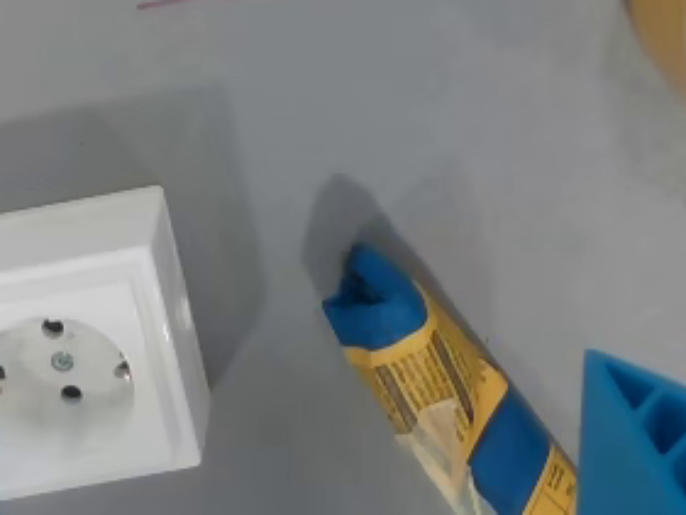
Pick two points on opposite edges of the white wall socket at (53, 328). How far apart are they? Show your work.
Actual span ~ 7.2 cm
Opposite edges: (32, 210), (82, 484)
Apparent span = sqrt((82 - 32)**2 + (484 - 210)**2) = 279 px
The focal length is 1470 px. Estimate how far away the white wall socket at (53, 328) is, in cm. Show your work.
Distance from the camera = focal length * actual span / apparent span = 1470 * 7.2 / 279 = 37.9 cm
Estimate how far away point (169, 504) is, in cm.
43.1
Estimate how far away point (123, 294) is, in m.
0.351
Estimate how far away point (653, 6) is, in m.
0.354
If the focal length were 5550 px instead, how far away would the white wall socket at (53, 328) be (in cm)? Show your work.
Distance from the camera = focal length * actual span / apparent span = 5550 * 7.2 / 279 = 143.2 cm
